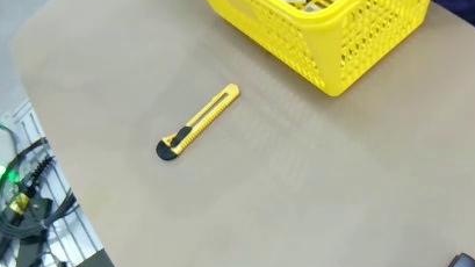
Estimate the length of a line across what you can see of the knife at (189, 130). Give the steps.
True size: about 14.4 cm
Opposite edges: (159, 156), (240, 90)
Size in pixels = sqrt((240 - 159)^2 + (156 - 90)^2) = 104 px
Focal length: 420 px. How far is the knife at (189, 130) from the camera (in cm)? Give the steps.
Distance = focal length * true size / size in pixels = 420 * 14.4 / 104 = 58.2 cm
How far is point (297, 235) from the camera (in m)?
0.487
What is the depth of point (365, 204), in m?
0.485
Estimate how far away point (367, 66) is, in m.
0.534
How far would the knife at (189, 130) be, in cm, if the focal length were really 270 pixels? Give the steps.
Distance = focal length * true size / size in pixels = 270 * 14.4 / 104 = 37.4 cm
